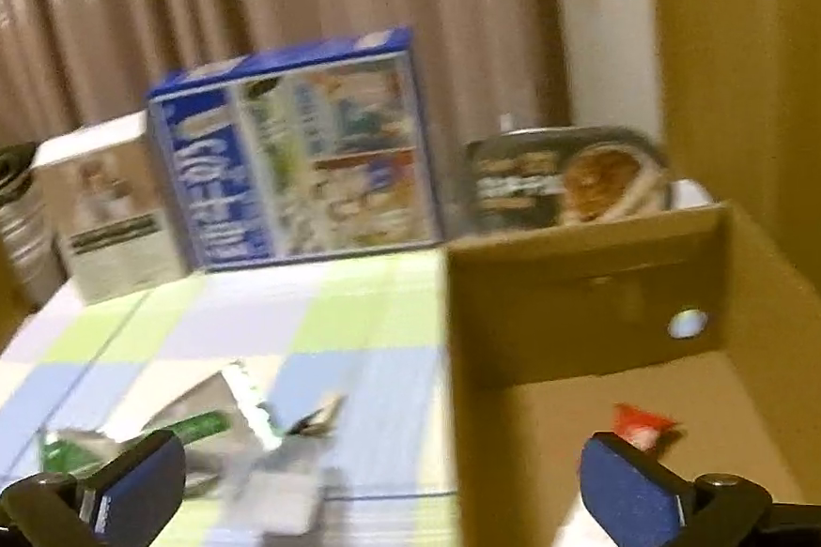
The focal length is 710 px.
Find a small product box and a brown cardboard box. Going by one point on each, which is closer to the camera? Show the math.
Small product box: pixel (293, 155), depth: about 71.5 cm
Brown cardboard box: pixel (560, 320), depth: about 49.7 cm
Comparison: 49.7 < 71.5
Closer: brown cardboard box
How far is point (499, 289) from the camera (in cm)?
48.7
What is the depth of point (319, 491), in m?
0.473
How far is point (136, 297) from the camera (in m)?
0.784
